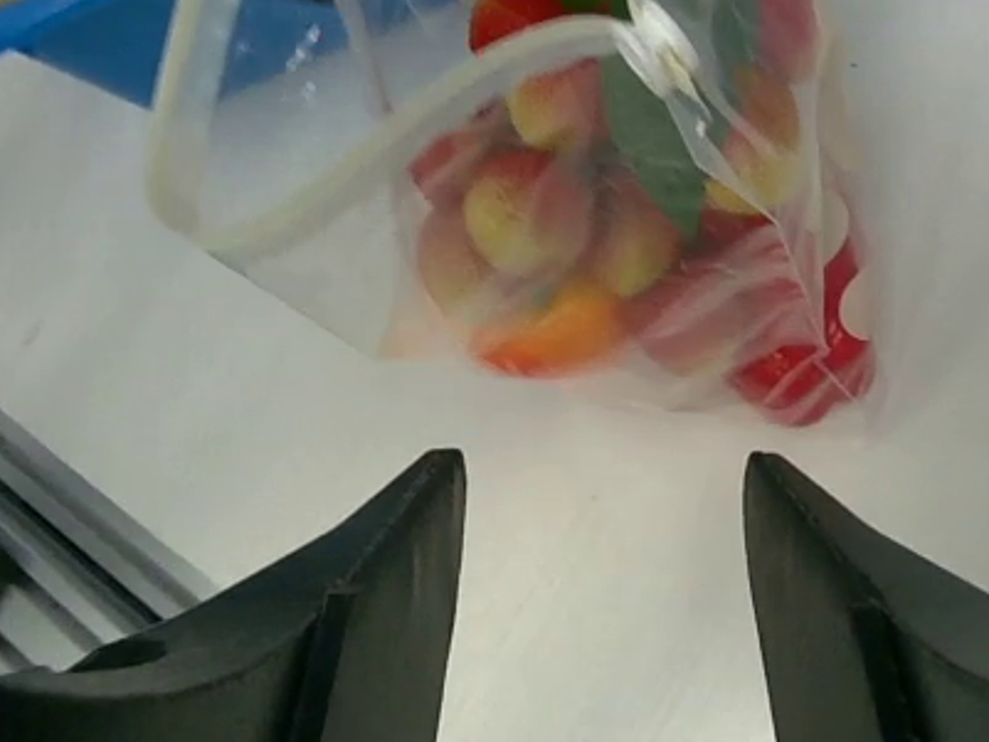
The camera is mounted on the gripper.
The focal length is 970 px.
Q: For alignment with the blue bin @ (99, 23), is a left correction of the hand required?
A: Yes
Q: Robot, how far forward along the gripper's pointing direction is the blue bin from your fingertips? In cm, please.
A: Around 29.4 centimeters to go.
